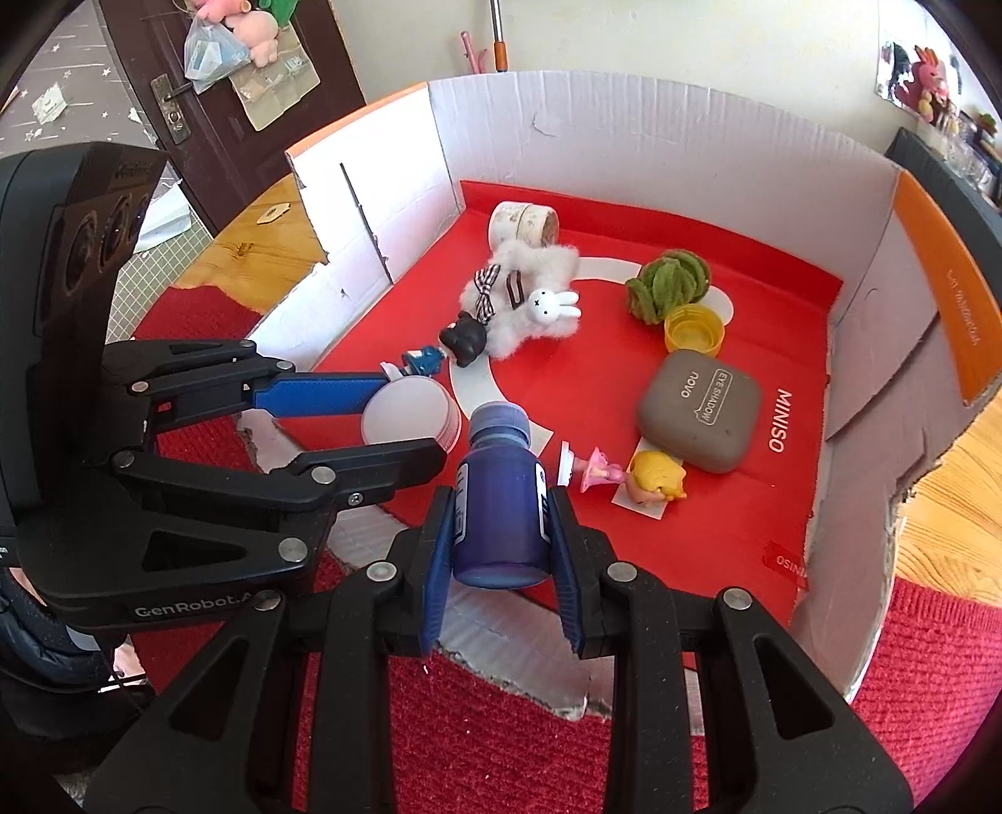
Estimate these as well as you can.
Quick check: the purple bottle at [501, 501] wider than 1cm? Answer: yep
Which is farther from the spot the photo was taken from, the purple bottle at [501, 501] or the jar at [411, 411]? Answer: the jar
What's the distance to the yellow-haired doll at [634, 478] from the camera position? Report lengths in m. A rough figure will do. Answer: 0.13m
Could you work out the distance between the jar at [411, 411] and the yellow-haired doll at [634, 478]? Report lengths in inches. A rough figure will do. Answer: 3in
